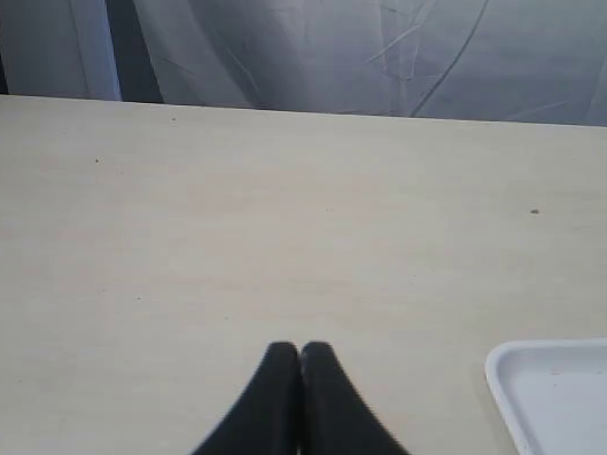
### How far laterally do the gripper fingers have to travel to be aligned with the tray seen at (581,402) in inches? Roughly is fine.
6 right

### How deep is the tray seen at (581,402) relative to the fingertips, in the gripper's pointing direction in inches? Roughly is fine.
6

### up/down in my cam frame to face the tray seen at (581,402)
down

